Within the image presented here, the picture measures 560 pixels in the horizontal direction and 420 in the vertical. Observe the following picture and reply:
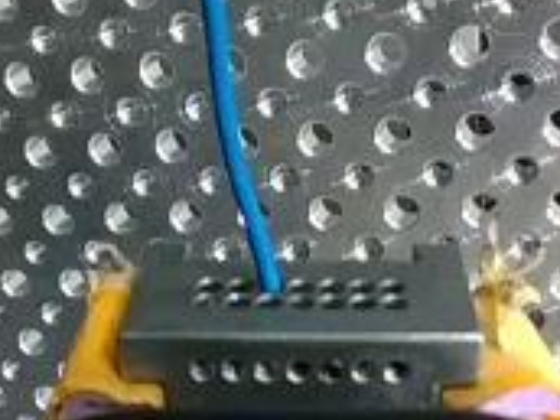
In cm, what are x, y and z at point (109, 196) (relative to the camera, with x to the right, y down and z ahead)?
(-4.8, -0.4, 27.4)

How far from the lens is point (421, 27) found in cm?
23.4

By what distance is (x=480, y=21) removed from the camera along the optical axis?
0.754 feet

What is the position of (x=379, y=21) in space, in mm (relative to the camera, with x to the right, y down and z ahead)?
(24, -45, 235)

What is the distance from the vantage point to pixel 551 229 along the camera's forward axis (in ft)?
0.810

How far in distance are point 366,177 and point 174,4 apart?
6.6 cm

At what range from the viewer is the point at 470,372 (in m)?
0.118

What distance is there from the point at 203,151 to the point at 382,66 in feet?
0.176

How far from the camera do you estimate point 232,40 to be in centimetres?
24.7

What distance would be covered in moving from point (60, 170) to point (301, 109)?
7.2 cm

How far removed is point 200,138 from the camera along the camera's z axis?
10.24 inches

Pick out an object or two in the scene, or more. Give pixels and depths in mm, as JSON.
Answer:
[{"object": "connector", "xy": [294, 317], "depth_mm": 121}]

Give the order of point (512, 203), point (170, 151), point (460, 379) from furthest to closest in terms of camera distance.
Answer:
point (170, 151), point (512, 203), point (460, 379)

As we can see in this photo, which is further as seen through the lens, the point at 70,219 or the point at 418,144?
the point at 70,219

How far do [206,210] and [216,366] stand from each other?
0.150 meters

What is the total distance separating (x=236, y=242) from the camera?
272mm

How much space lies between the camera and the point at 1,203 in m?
0.283

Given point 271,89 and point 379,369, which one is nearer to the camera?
point 379,369
